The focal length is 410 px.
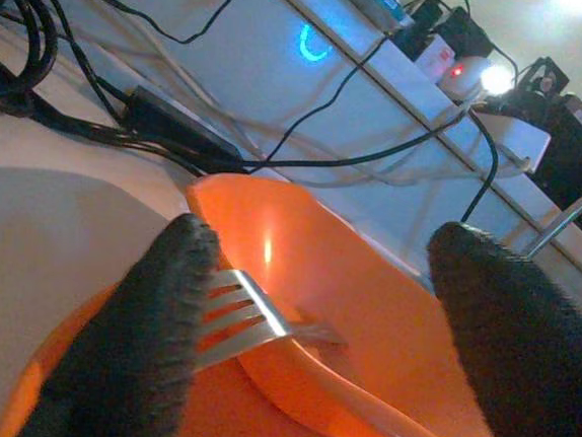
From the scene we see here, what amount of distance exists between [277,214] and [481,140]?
35.9 centimetres

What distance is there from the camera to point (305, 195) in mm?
285

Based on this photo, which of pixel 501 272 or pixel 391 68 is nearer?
pixel 501 272

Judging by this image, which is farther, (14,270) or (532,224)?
(532,224)

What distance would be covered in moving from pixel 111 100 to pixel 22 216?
254mm

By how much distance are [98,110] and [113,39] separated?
4.01 inches

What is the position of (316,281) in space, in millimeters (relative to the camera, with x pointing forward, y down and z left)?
(281, 43, -17)

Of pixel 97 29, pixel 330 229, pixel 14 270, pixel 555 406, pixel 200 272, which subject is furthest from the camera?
pixel 97 29

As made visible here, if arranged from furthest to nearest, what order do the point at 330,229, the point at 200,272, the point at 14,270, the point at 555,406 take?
the point at 330,229 > the point at 14,270 > the point at 200,272 > the point at 555,406

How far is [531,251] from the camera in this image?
0.564 m

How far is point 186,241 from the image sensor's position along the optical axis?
0.286 ft

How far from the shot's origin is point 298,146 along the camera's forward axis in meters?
0.494

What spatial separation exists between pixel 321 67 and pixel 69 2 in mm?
263

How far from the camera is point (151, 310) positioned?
0.069m

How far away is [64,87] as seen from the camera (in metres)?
0.347

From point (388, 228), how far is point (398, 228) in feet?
0.047

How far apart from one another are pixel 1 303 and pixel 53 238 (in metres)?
0.047

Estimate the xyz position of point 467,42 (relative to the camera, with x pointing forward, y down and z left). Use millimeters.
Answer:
(530, -230, -230)

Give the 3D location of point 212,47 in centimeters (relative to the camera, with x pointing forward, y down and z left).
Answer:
(43.5, -18.4, 8.4)

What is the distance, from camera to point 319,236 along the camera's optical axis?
0.946ft

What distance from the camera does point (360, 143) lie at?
0.501 m

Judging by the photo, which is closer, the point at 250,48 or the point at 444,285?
the point at 444,285

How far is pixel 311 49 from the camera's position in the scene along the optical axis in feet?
1.465
